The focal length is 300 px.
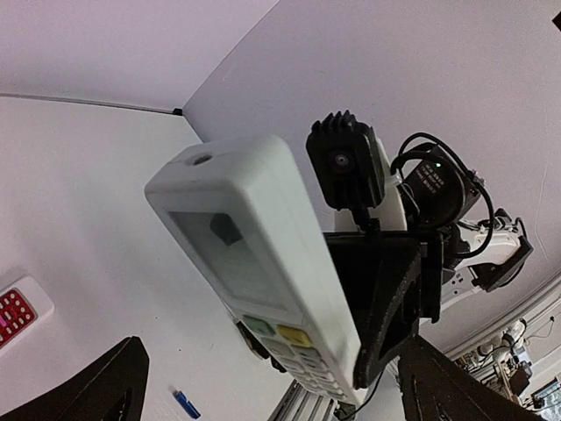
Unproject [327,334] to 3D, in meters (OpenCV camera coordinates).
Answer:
(0.018, 0.041, 0.088)

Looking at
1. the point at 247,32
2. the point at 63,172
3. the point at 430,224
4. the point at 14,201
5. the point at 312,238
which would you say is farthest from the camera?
the point at 247,32

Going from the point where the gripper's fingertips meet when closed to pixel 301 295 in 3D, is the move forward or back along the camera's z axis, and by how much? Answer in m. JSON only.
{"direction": "back", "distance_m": 0.019}

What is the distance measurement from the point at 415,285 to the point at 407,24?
71.6 cm

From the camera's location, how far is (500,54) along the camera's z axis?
20.19 inches

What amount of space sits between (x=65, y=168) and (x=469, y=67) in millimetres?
869

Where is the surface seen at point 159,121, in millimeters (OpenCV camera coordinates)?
(-297, -221, 733)

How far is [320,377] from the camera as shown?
112 mm

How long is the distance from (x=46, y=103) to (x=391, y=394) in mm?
1051

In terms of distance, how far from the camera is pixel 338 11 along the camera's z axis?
0.665 metres

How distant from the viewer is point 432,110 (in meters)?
0.615

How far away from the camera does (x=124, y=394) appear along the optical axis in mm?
76

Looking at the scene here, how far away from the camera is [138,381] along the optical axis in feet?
0.279

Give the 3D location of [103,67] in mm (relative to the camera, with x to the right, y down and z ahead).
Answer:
(-375, -307, 544)

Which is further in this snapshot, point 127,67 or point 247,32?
point 247,32

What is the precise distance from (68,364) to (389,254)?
0.339 metres

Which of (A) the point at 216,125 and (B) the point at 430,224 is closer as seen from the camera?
(B) the point at 430,224

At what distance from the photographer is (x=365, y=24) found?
645 millimetres

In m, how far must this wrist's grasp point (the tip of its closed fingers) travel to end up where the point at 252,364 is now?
0.411

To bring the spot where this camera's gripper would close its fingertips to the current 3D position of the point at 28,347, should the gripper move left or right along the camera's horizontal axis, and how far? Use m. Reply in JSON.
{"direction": "left", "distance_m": 0.261}

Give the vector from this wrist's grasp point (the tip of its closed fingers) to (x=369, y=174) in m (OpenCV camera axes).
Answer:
(0.052, -0.069, 0.062)

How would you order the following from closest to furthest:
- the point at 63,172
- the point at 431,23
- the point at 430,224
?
the point at 430,224 < the point at 63,172 < the point at 431,23

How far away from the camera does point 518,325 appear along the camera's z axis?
1.355 m

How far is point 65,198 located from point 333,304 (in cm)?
44.6

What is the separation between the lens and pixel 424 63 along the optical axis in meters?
0.603

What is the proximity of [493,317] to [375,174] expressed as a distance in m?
0.753

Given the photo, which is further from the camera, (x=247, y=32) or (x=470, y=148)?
(x=247, y=32)
